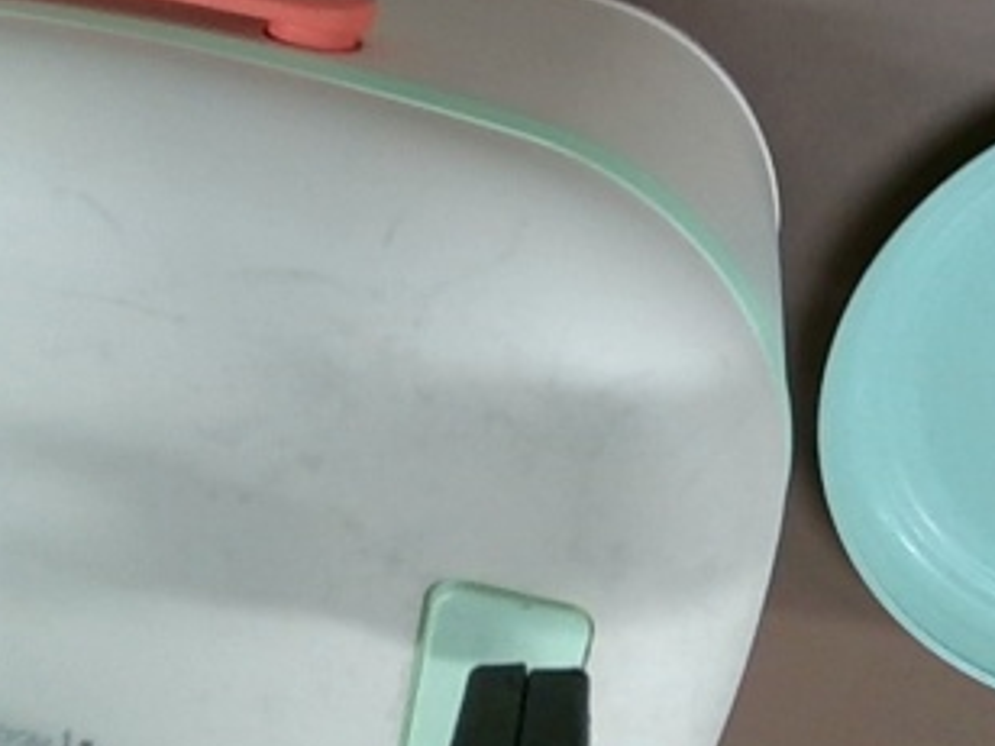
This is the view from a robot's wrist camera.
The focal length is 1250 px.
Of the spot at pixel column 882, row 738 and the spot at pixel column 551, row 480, the spot at pixel column 551, row 480 is higher.
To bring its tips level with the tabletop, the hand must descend 213 millimeters.
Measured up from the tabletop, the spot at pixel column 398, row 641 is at 186 millimeters.
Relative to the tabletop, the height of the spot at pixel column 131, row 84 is 169 millimeters.
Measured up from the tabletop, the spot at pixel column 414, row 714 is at 186 millimeters.
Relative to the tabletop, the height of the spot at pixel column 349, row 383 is 184 millimeters.
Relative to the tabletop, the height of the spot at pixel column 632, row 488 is 181 millimeters.
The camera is 333 millimeters above the tabletop.
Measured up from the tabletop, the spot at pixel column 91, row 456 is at 186 millimeters.
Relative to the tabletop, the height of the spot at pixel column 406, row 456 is 185 millimeters.
